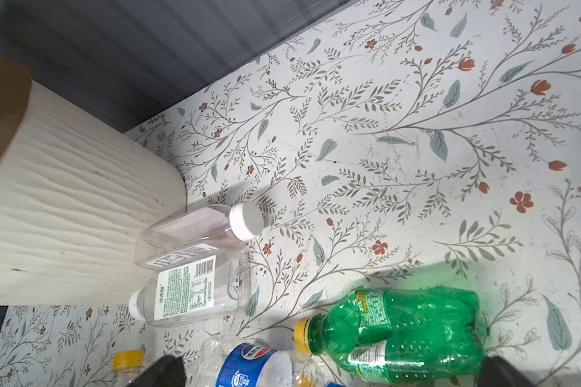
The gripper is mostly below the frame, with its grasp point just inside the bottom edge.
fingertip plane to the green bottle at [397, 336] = 0.098 m
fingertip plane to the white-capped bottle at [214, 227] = 0.225 m
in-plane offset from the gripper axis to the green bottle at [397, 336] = right 0.045 m and down 0.097 m
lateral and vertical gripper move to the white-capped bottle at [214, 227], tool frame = left 0.136 m and down 0.087 m
